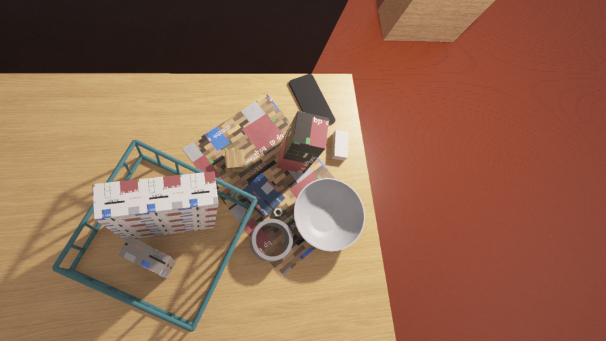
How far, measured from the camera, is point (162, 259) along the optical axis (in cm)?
75.2

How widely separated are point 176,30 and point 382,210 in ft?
3.95

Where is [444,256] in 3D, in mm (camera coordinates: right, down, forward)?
(668, 406, 1966)

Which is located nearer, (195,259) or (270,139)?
(195,259)

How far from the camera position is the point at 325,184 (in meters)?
1.01

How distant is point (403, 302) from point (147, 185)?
148.5cm

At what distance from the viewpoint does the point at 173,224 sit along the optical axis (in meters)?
0.82

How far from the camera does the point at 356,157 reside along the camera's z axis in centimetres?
109.5

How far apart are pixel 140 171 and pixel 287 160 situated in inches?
13.40

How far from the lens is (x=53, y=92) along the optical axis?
0.96m

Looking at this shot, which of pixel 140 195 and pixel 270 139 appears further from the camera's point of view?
pixel 270 139

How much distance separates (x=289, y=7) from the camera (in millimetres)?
1186

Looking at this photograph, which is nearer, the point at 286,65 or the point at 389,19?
the point at 286,65

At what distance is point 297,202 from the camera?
3.202 ft

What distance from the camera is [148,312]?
78.4 centimetres

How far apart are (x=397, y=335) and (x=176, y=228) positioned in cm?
130.3

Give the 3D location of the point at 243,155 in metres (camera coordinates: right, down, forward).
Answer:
(-0.139, -0.034, 0.983)
